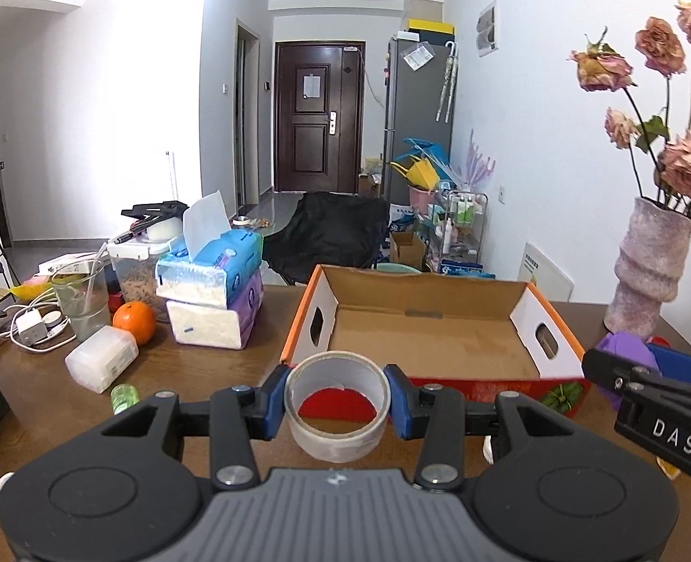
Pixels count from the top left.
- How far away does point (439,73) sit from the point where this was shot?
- Its depth is about 244.5 centimeters.
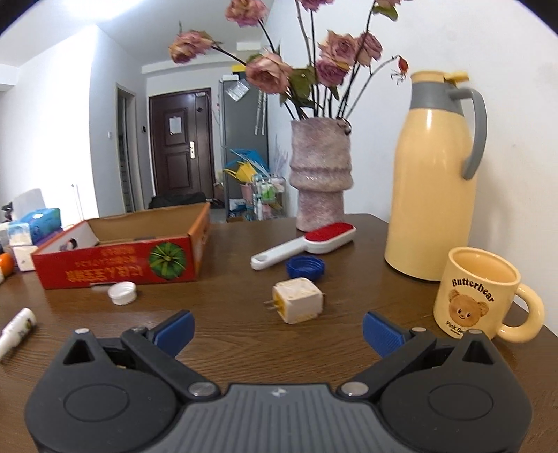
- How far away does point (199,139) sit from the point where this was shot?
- Its depth is about 417.3 centimeters.
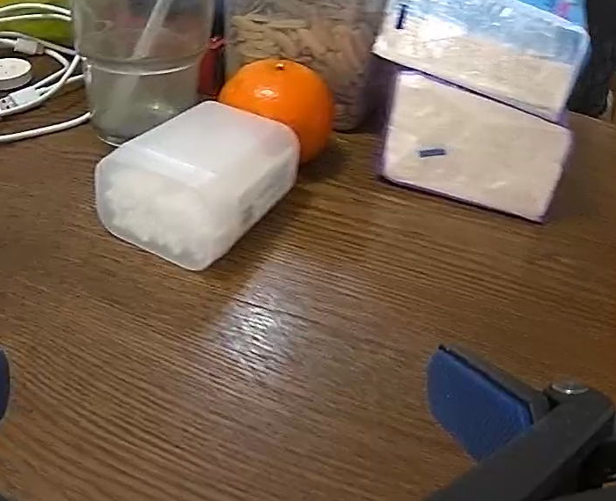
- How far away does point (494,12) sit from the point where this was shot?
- Its depth is about 29.5 centimeters.
